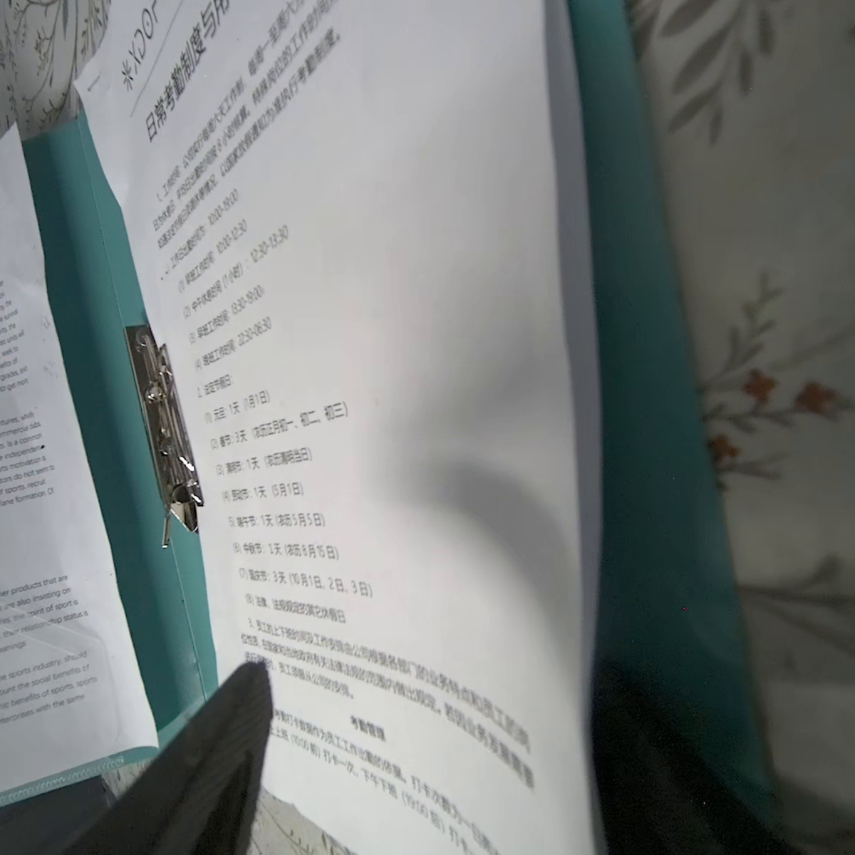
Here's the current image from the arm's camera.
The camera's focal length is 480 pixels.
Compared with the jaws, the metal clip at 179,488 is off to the left.
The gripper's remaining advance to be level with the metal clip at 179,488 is 12.6 cm.
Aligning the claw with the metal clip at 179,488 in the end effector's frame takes 11.4 cm left and 4.1 cm down.
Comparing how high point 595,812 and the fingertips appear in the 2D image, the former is lower.
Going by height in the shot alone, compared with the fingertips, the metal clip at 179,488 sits higher.
